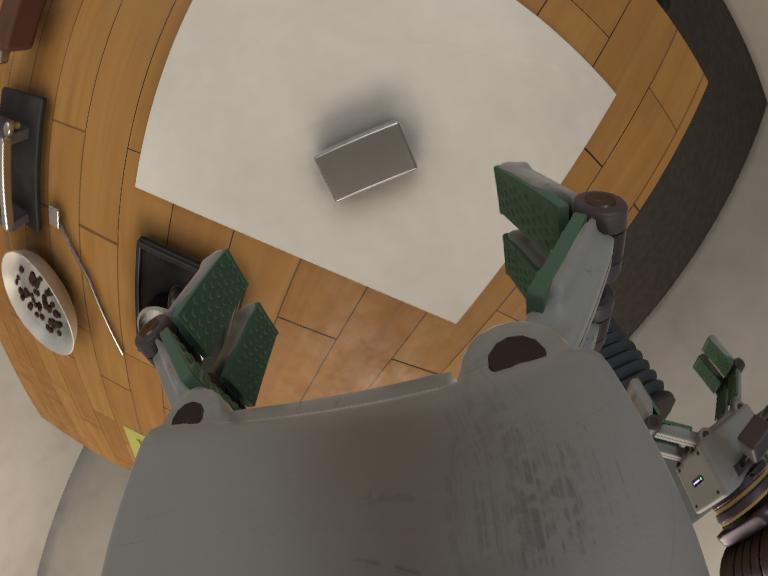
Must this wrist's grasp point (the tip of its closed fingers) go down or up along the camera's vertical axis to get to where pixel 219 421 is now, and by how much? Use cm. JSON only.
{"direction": "down", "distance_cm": 3.5}

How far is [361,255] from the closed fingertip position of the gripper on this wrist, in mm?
197

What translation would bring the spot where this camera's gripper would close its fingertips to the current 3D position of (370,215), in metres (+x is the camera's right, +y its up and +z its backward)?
(-0.008, 0.059, -0.171)

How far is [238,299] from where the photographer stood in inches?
4.75

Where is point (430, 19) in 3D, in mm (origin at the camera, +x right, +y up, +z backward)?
(40, 232, -198)

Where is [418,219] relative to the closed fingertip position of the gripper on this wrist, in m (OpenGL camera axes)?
(0.040, 0.056, -0.176)

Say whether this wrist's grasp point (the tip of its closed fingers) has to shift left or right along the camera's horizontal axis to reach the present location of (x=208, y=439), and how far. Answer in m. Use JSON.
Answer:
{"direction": "left", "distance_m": 0.021}

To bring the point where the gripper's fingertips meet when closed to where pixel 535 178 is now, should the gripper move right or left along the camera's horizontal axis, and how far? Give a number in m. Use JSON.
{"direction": "right", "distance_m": 0.053}

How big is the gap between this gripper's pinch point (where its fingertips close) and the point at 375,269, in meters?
0.20

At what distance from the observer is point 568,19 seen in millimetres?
188

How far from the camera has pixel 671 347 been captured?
1.22 m

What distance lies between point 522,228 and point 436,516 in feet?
0.32

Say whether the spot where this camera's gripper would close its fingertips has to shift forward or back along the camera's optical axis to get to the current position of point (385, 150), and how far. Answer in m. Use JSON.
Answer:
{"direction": "forward", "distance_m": 0.111}

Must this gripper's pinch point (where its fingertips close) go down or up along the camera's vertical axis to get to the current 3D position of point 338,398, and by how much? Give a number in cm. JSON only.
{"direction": "down", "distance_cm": 3.0}

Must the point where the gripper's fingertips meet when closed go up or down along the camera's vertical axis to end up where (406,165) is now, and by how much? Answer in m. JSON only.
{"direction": "up", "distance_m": 0.090}

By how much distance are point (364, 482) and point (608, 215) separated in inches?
2.91

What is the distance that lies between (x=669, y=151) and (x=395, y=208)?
0.37 metres

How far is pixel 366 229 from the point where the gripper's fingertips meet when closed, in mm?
186

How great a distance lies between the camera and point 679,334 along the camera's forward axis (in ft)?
3.90

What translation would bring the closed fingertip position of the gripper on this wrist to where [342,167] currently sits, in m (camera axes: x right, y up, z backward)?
(-0.029, 0.088, -0.118)
